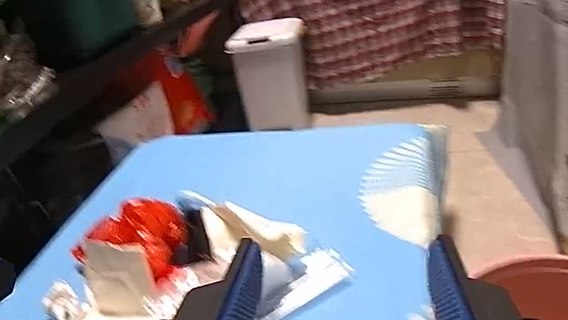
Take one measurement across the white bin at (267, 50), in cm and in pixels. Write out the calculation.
Physical size ≈ 19.3 cm
Edge pixels: (236, 77), (304, 72)
Size in the image = sqrt((304 - 236)^2 + (77 - 72)^2) = 68 px
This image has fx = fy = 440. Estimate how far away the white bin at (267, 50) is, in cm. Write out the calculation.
Distance from the camera = focal length * physical size / size in the image = 440 * 19.3 / 68 = 124.9 cm
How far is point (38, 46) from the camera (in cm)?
60.7
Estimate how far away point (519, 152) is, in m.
1.095
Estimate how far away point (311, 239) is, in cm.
45.1
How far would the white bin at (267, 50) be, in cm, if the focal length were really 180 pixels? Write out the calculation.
Distance from the camera = focal length * physical size / size in the image = 180 * 19.3 / 68 = 51.1 cm
